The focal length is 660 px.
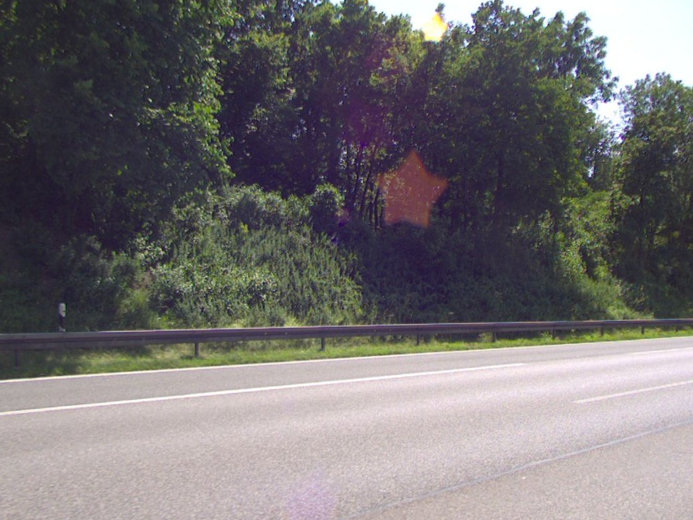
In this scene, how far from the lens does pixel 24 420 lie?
25.2 ft

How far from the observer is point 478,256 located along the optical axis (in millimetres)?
32766

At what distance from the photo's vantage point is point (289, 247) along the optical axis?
81.9ft

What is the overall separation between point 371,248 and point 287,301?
19.3 ft

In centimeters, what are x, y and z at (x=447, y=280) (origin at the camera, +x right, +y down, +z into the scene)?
(444, 89, 2926)

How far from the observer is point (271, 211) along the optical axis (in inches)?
1032

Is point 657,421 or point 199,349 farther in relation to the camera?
point 199,349

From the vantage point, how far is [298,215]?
27008 mm

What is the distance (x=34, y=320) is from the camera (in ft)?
51.1

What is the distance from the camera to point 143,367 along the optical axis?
13429 millimetres

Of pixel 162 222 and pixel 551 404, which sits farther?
pixel 162 222

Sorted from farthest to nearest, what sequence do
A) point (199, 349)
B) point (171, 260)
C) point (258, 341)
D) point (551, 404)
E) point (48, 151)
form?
point (171, 260), point (258, 341), point (48, 151), point (199, 349), point (551, 404)

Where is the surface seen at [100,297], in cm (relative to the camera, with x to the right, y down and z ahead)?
(-682, 100, 1775)

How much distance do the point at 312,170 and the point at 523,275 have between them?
46.7ft

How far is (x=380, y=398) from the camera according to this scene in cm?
1000

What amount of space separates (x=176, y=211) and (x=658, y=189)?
1422 inches

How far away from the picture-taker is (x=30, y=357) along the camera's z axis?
1454 centimetres

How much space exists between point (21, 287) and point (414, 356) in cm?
1048

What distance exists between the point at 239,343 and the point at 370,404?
10181 millimetres

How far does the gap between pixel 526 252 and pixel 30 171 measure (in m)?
25.5

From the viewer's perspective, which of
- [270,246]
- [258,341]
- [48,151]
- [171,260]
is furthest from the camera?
[270,246]

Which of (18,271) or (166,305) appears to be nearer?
(18,271)

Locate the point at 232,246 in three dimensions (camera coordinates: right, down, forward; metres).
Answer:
(-4.01, -0.47, 22.96)
